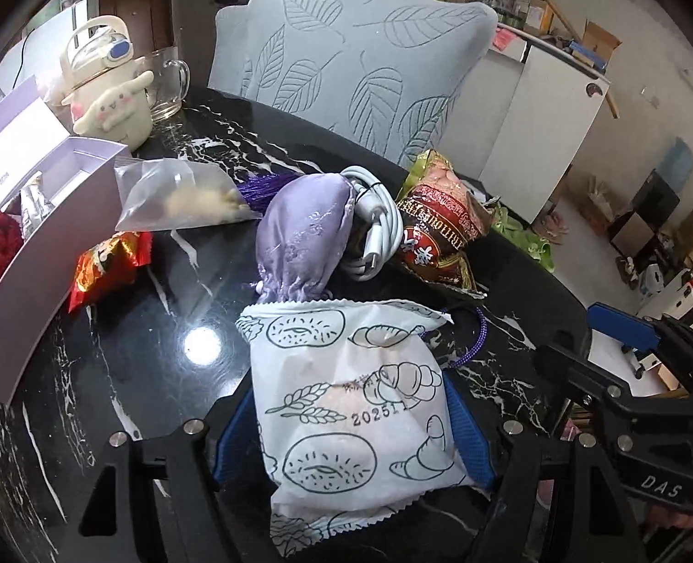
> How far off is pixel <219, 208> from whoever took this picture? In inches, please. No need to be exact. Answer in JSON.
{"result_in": 6}
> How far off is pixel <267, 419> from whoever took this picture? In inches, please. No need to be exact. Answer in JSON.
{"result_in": 3}
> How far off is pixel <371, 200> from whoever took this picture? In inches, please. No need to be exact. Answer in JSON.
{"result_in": 5}
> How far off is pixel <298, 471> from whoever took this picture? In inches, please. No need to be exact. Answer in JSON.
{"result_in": 3}
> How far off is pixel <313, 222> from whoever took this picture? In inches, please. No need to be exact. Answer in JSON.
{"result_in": 4}
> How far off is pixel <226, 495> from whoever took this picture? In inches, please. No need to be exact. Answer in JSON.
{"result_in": 3}
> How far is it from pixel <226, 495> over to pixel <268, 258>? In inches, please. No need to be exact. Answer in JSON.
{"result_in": 4}
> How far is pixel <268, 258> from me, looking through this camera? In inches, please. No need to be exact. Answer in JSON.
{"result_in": 5}
